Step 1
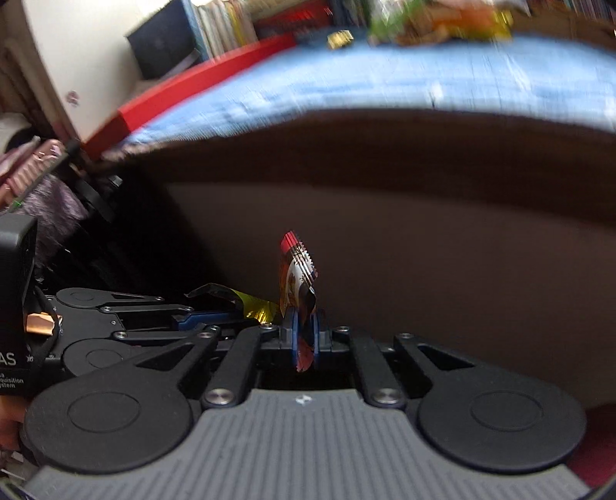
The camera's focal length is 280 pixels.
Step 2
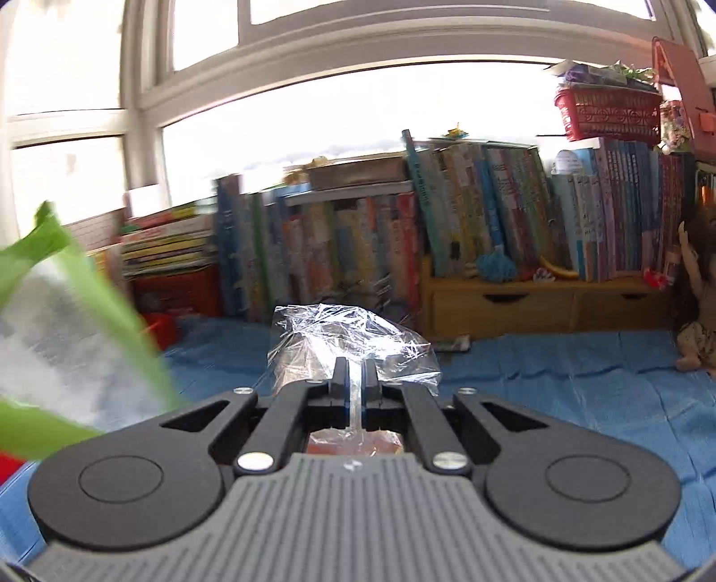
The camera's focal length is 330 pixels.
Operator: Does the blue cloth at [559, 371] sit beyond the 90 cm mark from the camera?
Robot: No
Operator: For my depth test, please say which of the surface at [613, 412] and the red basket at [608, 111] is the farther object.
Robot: red basket at [608, 111]
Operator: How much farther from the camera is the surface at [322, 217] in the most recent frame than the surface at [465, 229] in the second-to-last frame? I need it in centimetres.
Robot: 33.1
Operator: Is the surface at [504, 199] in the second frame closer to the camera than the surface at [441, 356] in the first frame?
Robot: No
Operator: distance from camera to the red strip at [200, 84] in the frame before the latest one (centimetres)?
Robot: 43.5
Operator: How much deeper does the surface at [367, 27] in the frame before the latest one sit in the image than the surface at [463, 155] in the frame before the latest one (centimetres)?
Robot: 40.4
